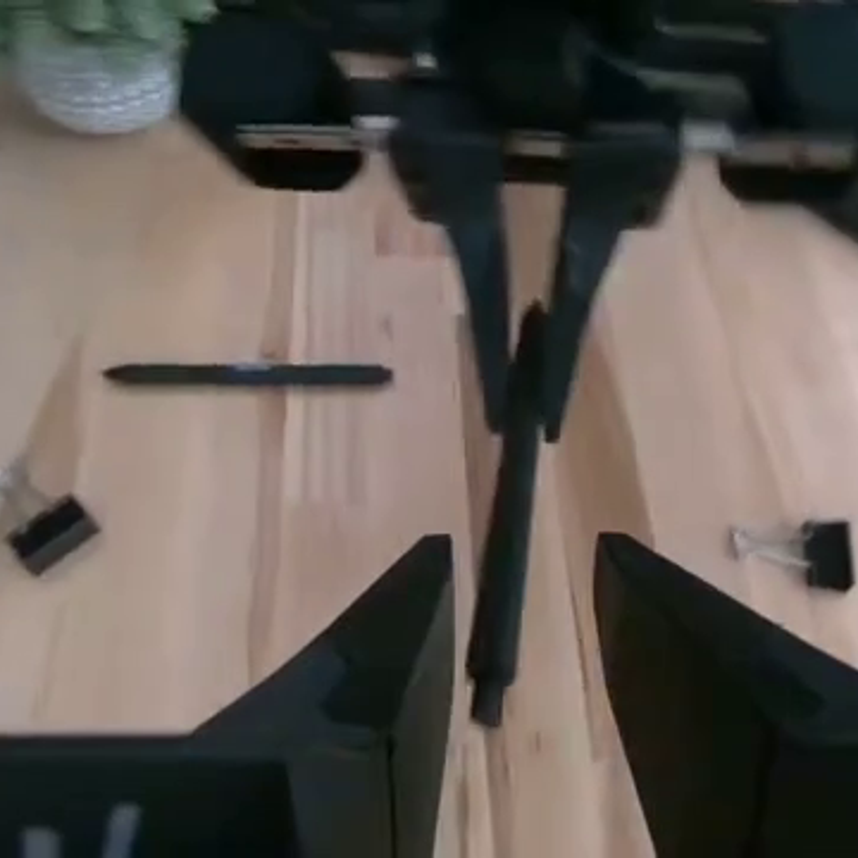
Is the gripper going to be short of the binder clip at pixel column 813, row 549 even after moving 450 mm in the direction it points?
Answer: no
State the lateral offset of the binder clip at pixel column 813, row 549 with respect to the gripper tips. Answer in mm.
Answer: 158 mm to the right
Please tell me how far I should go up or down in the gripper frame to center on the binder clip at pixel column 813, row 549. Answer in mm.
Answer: 127 mm down
